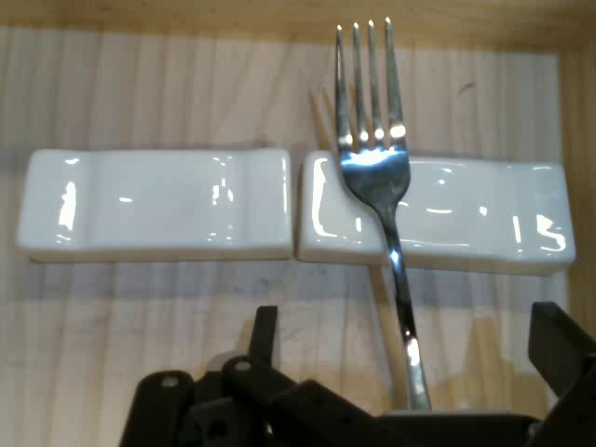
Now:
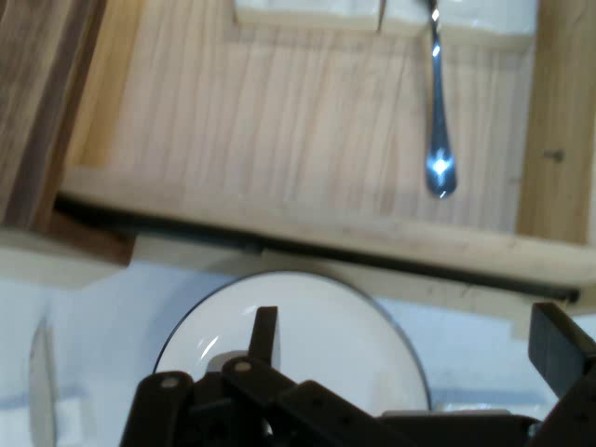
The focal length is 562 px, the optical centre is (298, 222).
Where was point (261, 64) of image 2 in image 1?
[88, 337]
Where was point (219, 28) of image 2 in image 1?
[4, 272]
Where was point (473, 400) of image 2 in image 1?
out of view
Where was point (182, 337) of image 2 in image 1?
out of view
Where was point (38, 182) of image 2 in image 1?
out of view
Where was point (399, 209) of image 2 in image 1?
out of view
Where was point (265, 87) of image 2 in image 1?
[100, 381]
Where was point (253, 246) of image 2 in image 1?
out of view
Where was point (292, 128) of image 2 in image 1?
out of view
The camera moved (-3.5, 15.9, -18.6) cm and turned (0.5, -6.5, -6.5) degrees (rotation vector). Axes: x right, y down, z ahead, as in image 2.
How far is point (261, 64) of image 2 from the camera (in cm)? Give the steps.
In image 1: (88, 337)
Lens distortion: small
Without the rotation = (88, 337) rotated by (-0.5, 6.5, 6.5) degrees = (146, 318)
Disparity in y = 318 - 64 = 254 px
Pixels from centre = 318 - 222 = 96 px
Depth = (focal length · move down - pixels from centre · move ahead) / disparity = (562 · 15.9 - 96 · (-18.6)) / 254 = (8935.8 - (-1785.6)) / 254 = 10721.4 / 254 = 42.2 cm
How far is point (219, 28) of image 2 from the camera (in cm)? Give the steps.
In image 1: (4, 272)
Lens distortion: small
Without the rotation = (4, 272) rotated by (-0.5, 6.5, 6.5) degrees = (77, 246)
Disparity in y = 246 - 28 = 218 px
Pixels from centre = 246 - 222 = 24 px
Depth = (focal length · move down - pixels from centre · move ahead) / disparity = (562 · 15.9 - 24 · (-18.6)) / 218 = (8935.8 - (-446.4)) / 218 = 9382.2 / 218 = 43.0 cm
